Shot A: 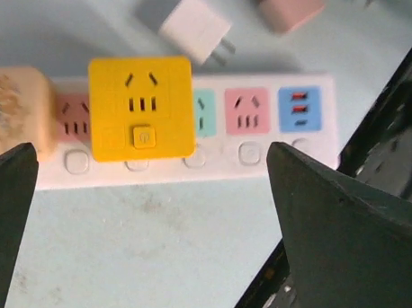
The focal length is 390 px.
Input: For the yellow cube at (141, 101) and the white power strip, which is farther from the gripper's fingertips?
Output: the white power strip
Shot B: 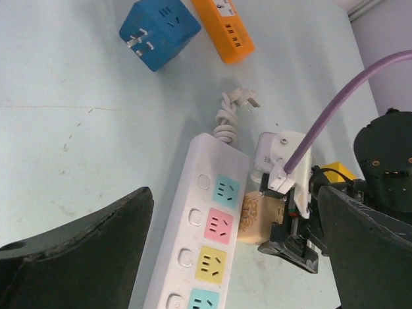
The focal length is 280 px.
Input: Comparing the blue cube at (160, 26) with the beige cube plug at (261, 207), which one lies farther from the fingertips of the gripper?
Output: the blue cube
